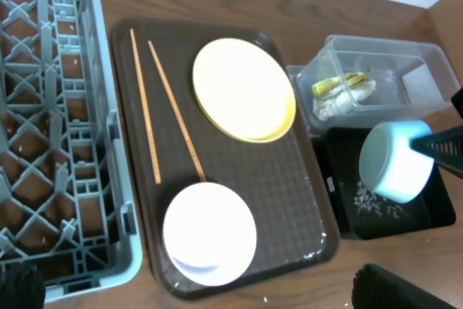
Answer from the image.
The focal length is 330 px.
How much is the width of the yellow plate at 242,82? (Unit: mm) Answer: About 187 mm
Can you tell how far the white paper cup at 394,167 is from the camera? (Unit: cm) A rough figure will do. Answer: About 42 cm
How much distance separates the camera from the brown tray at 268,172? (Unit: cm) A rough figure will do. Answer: About 51 cm
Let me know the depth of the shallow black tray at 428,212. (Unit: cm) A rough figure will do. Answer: About 62 cm
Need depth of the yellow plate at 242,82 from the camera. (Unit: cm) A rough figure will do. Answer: About 54 cm
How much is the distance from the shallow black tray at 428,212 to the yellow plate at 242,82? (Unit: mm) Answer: About 439 mm
